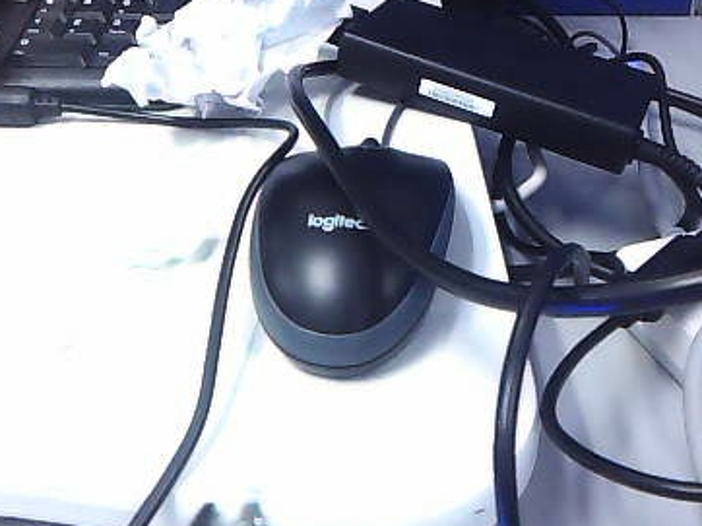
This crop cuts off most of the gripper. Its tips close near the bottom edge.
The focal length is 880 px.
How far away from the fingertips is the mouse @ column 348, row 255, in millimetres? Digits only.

149

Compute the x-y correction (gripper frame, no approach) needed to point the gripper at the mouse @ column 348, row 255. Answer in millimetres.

right by 17 / down by 65

